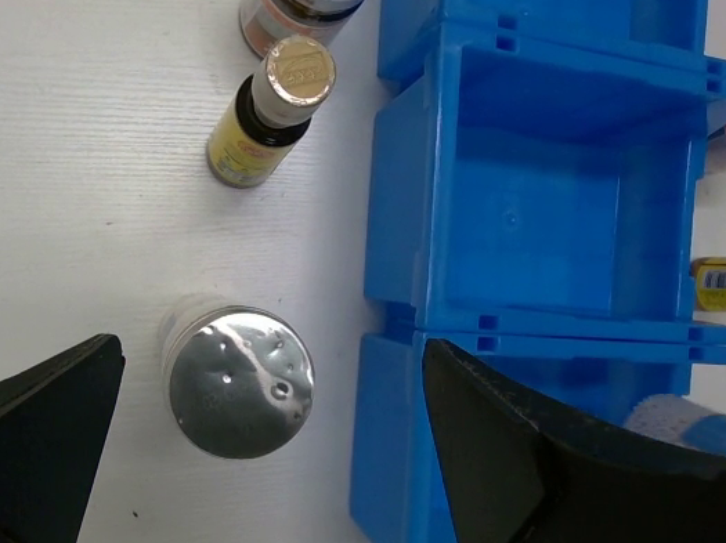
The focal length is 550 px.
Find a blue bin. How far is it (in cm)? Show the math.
Pixel: (635, 6)
Edges: (382, 17), (705, 17)
Size in the image = 705 - 382 = 323 px
Actual size ≈ 22.6 cm
Depth = focal length · actual size / size in the image = 550 · 22.6 / 323 = 38.5 cm
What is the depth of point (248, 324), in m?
0.203
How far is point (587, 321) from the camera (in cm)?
28.6
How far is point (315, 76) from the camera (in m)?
0.205
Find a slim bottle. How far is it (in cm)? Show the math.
Pixel: (268, 113)
Edges: (238, 92), (304, 133)
Size in the image = √((304 - 238)² + (133 - 92)²) = 78 px
Actual size ≈ 3.4 cm
Depth = focal length · actual size / size in the image = 550 · 3.4 / 78 = 24.0 cm
